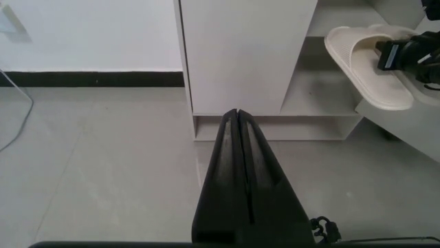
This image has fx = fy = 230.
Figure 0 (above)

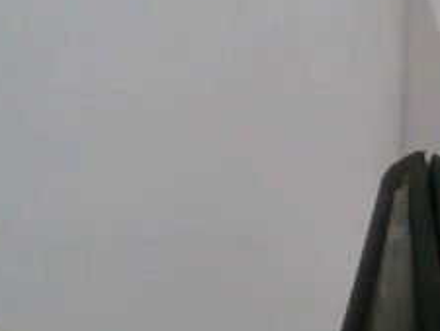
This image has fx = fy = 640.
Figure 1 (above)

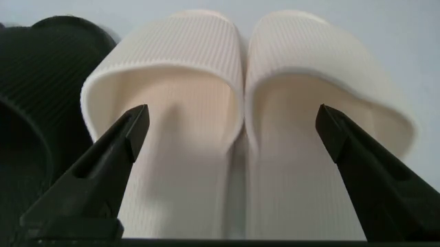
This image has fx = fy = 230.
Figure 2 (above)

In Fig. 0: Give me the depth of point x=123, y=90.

72.4 cm.

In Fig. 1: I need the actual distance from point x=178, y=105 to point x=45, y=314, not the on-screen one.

30.0 cm.

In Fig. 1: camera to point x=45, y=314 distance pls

72.7 cm.

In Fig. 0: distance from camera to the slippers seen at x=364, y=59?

33.3 cm.

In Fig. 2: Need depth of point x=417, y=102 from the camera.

20.1 cm.

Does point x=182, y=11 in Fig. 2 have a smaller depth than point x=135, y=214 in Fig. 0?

Yes.

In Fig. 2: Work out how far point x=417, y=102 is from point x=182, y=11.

21.8 cm.

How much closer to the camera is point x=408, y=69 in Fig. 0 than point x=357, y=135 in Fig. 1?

28.1 cm.

